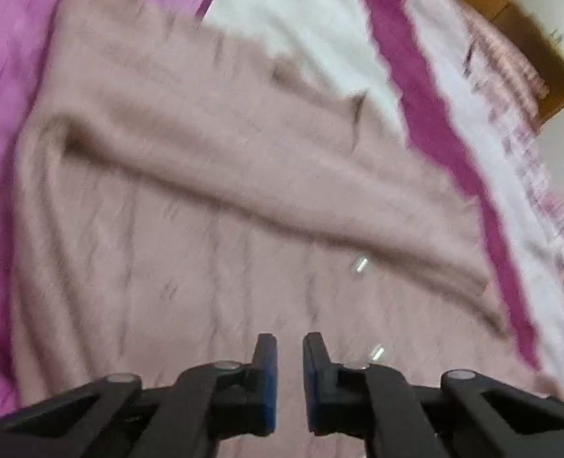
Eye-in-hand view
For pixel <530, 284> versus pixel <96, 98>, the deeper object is pixel <530, 284>.
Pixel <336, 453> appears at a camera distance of 0.256 m.
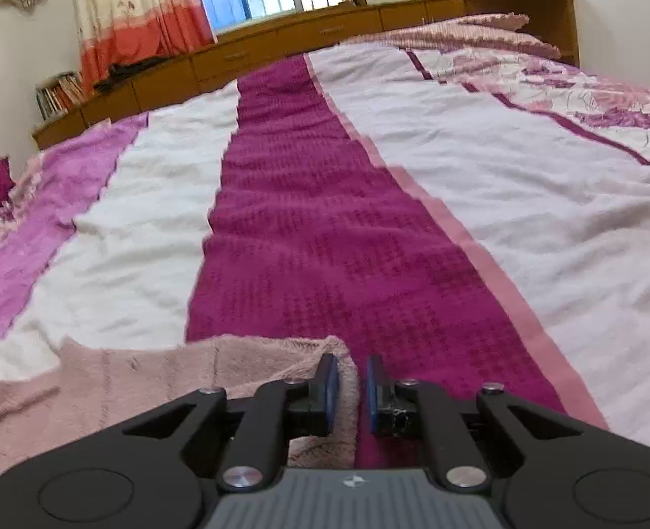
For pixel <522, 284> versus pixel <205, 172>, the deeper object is pixel <205, 172>.
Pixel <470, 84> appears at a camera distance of 0.533 m.
